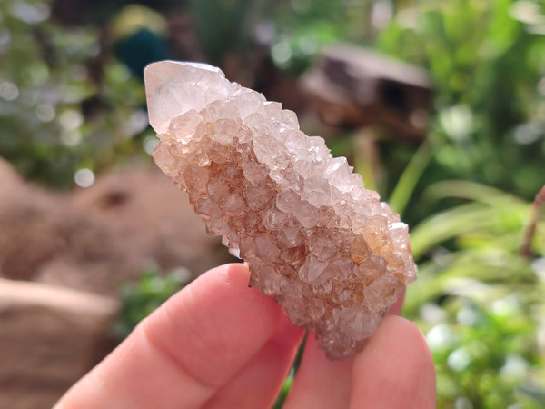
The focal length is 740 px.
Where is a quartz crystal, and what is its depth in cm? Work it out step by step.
Position in the image: (281, 203)
Edges: (153, 64), (381, 317)
Size in pixels = √((381 - 153)² + (317 - 64)²) = 341 px
Real size ≈ 6.3 cm
Distance from the camera = focal length × real size / size in pixels = 740 × 6.3 / 341 = 13.7 cm
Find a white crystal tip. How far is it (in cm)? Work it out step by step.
Position in the image: (179, 89)
Edges: (147, 103), (222, 72)
Size in pixels = √((222 - 147)² + (103 - 72)²) = 81 px
Real size ≈ 1.5 cm
Distance from the camera = focal length × real size / size in pixels = 740 × 1.5 / 81 = 13.7 cm
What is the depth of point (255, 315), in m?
0.142
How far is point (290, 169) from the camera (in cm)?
13.7
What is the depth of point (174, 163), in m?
0.138
